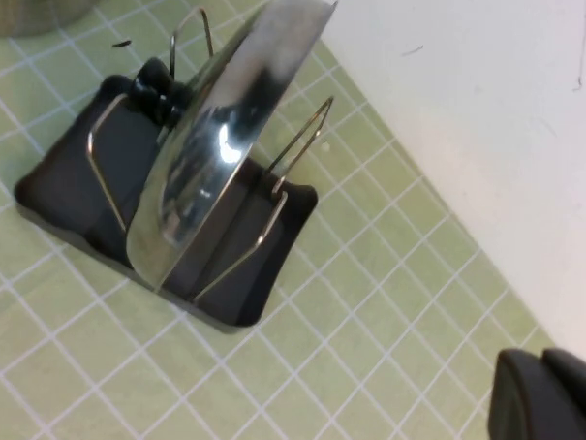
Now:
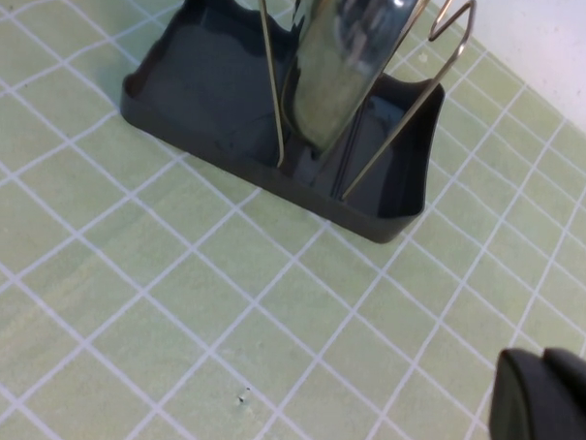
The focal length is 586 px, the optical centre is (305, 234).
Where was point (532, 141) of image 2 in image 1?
[408, 236]
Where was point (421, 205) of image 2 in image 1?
[260, 316]
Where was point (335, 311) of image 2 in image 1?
[167, 397]
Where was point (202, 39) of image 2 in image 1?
[106, 127]
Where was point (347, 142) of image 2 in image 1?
[223, 234]
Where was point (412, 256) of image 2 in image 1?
[254, 347]
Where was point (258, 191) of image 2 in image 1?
[125, 281]
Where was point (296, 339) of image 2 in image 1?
[125, 421]
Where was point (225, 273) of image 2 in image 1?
[75, 360]
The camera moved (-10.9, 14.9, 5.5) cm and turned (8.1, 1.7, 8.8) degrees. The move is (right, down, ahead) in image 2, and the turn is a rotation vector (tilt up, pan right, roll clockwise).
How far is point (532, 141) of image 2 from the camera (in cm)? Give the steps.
Same point in image 1: (408, 236)
Lens distortion: small
With the camera's turn undone = (408, 236) rotated by (-8.1, -1.7, -8.8) degrees = (396, 304)
Parallax in y = 304 - 141 = 163 px
Pixels from centre = 304 - 234 = 70 px
Depth = (focal length · move down - pixels from centre · move ahead) / parallax = (586 · 14.9 - 70 · 5.5) / 163 = (8731.4 - 385) / 163 = 8346.4 / 163 = 51.2 cm
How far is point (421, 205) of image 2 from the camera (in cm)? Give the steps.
Same point in image 1: (260, 316)
Lens distortion: small
With the camera's turn undone = (260, 316) rotated by (-8.1, -1.7, -8.8) degrees = (261, 410)
Parallax in y = 410 - 205 = 205 px
Pixels from centre = 410 - 234 = 176 px
Depth = (focal length · move down - pixels from centre · move ahead) / parallax = (586 · 14.9 - 176 · 5.5) / 205 = (8731.4 - 968) / 205 = 7763.4 / 205 = 37.9 cm
